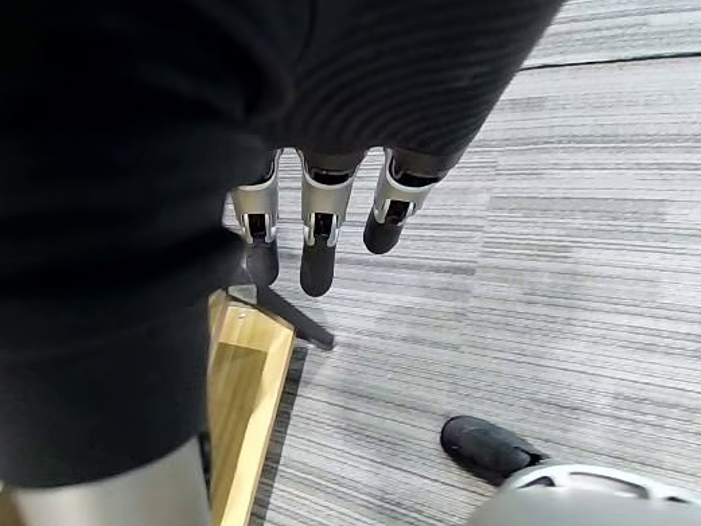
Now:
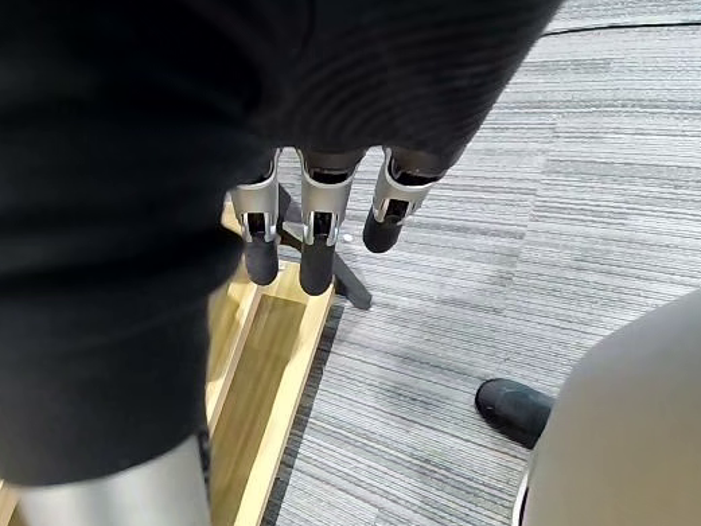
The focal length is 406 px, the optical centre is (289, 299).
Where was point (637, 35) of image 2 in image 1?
[568, 73]
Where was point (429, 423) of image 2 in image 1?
[398, 464]
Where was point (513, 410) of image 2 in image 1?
[477, 448]
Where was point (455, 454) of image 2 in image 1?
[424, 495]
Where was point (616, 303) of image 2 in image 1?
[566, 335]
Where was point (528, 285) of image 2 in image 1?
[482, 320]
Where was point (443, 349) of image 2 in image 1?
[406, 387]
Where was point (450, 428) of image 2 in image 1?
[417, 468]
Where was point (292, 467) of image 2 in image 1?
[264, 518]
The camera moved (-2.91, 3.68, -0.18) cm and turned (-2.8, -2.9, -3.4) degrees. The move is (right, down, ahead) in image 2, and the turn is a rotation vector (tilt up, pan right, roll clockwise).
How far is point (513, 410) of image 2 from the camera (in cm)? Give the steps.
Match in image 1: (477, 448)
Lens distortion: small
With the camera's turn undone = (477, 448) rotated by (2.8, 2.9, 3.4) degrees = (490, 441)
Shift in y = 441 - 410 = 31 px
Pixels from centre = 441 - 299 = 142 px
Depth = (focal length × move down - pixels from centre × move ahead) / shift = (406 × 3.68 - 142 × (-0.18)) / 31 = (1494.08 - (-25.56)) / 31 = 1519.64 / 31 = 49.0 cm
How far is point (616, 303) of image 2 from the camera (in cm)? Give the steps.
Match in image 1: (566, 335)
Lens distortion: small
With the camera's turn undone = (566, 335) rotated by (2.8, 2.9, 3.4) degrees = (594, 334)
Shift in y = 334 - 303 = 31 px
Pixels from centre = 334 - 299 = 35 px
Depth = (focal length × move down - pixels from centre × move ahead) / shift = (406 × 3.68 - 35 × (-0.18)) / 31 = (1494.08 - (-6.3)) / 31 = 1500.38 / 31 = 48.4 cm
